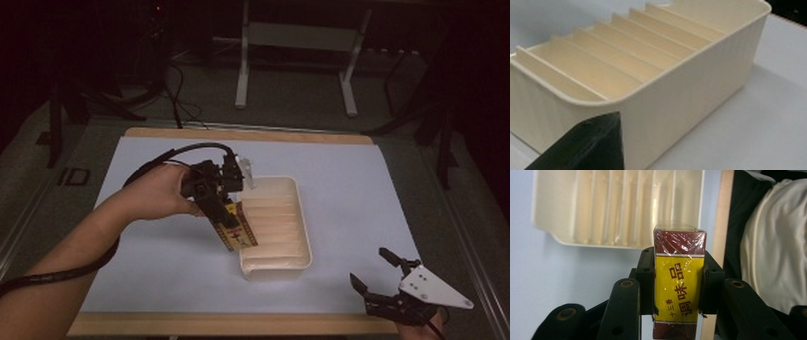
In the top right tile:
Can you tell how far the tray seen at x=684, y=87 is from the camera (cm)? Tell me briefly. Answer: Relative to the camera, the tray seen at x=684, y=87 sits at a depth of 23.4 cm.
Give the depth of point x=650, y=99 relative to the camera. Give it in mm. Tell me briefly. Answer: Point x=650, y=99 has a depth from the camera of 205 mm.
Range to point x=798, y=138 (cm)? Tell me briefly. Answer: From the lens, point x=798, y=138 is about 29.8 cm away.
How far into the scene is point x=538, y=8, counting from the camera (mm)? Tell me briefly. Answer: Point x=538, y=8 lies at roughly 503 mm from the camera.
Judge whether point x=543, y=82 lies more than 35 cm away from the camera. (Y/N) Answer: N
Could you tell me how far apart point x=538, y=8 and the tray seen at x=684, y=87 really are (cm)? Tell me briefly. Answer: Point x=538, y=8 and the tray seen at x=684, y=87 sit about 33.9 cm from each other.
